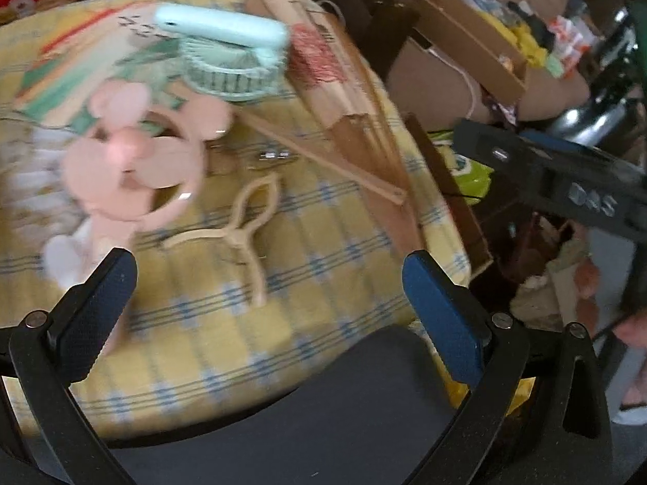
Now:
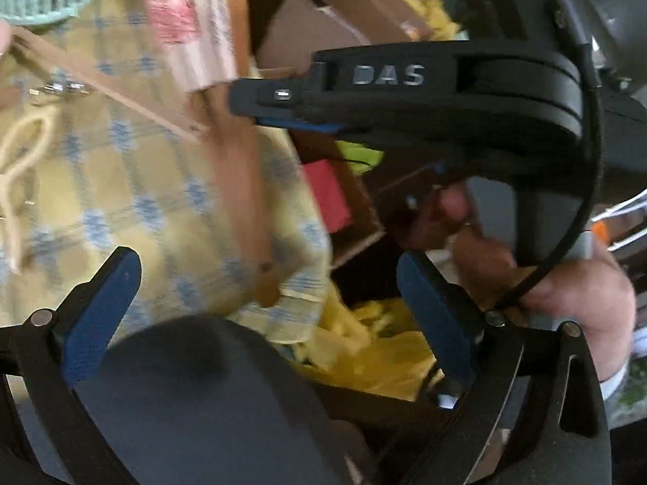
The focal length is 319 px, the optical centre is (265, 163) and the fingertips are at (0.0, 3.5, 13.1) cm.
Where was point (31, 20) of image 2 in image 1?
[237, 97]
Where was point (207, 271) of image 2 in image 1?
[395, 294]
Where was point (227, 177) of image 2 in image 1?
[400, 222]
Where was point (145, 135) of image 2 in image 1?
[343, 193]
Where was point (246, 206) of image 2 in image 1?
[415, 244]
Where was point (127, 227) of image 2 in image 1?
[340, 265]
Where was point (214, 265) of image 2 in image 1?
[399, 290]
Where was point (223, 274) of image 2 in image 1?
[404, 296]
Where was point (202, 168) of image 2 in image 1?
[382, 217]
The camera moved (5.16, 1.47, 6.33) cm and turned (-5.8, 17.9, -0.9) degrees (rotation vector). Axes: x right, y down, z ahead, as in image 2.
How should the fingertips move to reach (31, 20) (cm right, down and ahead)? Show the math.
Match in image 1: (237, 97)
Lens distortion: too large to triangulate
Depth ≈ 14.2 cm
Right of the camera ≈ -14.4 cm
Down from the camera ≈ -8.8 cm
From the fingertips = (right, down, depth) − fingertips = (-14.4, -8.8, 14.2) − (0.0, 3.5, 13.1) = (-14.4, -12.3, 1.1) cm
Is that point where the fingertips would close? no
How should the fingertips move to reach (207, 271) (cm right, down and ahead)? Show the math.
Match in image 1: (395, 294)
Lens distortion: too large to triangulate
Depth ≈ 15.2 cm
Right of the camera ≈ -2.9 cm
Down from the camera ≈ 5.5 cm
From the fingertips = (right, down, depth) − fingertips = (-2.9, 5.5, 15.2) − (0.0, 3.5, 13.1) = (-2.9, 2.0, 2.1) cm
Is that point where the fingertips would close? no
